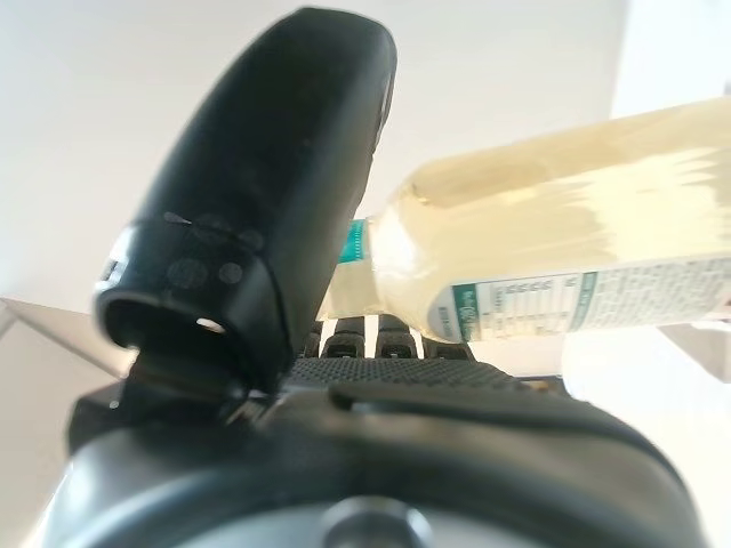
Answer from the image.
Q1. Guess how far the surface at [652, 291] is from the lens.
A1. ~3 inches

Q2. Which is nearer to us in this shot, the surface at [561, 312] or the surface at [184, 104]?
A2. the surface at [561, 312]

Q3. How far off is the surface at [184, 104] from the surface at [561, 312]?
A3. ~12 inches

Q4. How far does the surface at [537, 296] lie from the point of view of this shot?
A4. ~3 inches

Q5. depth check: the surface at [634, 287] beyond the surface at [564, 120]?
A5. no

